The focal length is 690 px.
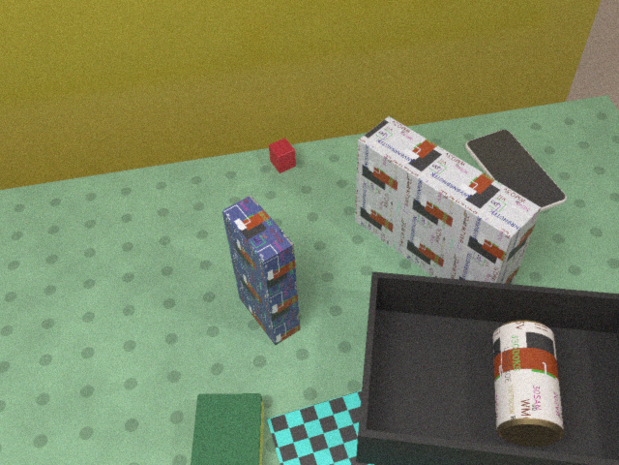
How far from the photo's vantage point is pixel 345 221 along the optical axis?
3.133 ft

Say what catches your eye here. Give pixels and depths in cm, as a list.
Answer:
- can (526, 384): 72.4 cm
- box (439, 207): 79.4 cm

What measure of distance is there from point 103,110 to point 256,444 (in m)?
0.608

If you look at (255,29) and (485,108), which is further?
(485,108)

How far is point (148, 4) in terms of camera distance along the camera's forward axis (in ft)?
3.109

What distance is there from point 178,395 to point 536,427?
1.297 ft

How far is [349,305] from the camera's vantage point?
871mm

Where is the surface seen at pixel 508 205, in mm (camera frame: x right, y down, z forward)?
(217, -29, 761)

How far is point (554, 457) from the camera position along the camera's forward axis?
669 mm

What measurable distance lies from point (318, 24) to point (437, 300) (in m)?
0.462

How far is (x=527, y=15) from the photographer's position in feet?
3.570

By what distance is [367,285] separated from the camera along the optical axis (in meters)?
0.889

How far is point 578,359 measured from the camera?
0.811m

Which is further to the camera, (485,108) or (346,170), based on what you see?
(485,108)

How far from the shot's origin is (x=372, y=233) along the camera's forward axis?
37.02 inches

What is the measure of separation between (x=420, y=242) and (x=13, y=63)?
2.080 feet

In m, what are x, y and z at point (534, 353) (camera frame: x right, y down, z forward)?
(0.241, 0.129, 0.745)

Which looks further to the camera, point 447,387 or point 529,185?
point 529,185
